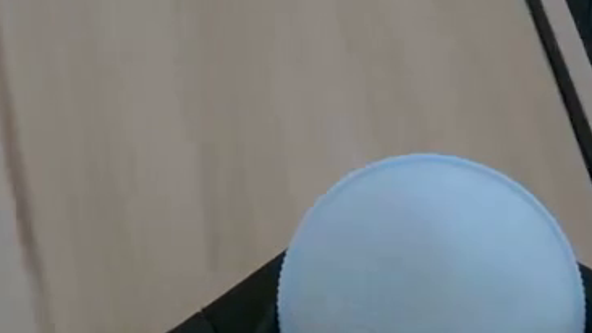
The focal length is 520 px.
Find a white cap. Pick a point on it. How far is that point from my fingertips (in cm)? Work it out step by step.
Where the fingertips would meet: pixel (408, 265), depth ≈ 10.9 cm
White cap: pixel (434, 304), depth ≈ 7.4 cm
Forward = object depth − fingertip depth = 7.4 − 10.9 = -3.5 cm
Right of the fingertips ≈ 0.0 cm
Down from the fingertips ≈ 0.0 cm
Straight-line distance = √(forward² + right² + down²) = √((-3.5)² + 0.0² + 0.0²) = 3.5 cm
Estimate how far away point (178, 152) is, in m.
0.180
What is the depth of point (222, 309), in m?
0.074
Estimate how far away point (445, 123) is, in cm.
19.4
